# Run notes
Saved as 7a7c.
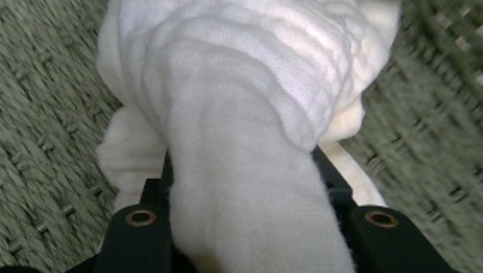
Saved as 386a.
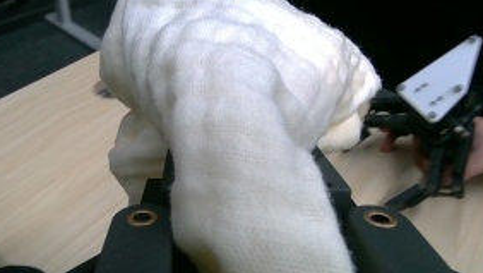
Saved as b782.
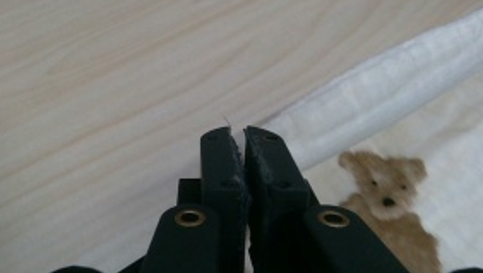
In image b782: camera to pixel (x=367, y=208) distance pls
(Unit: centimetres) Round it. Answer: 17
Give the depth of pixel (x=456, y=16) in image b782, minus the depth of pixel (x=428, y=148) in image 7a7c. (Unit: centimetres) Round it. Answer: 9
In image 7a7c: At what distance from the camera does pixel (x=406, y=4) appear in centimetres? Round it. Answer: 15
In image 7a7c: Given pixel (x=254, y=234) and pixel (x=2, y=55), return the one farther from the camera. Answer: pixel (x=2, y=55)
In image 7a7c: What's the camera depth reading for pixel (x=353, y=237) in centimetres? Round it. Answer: 7
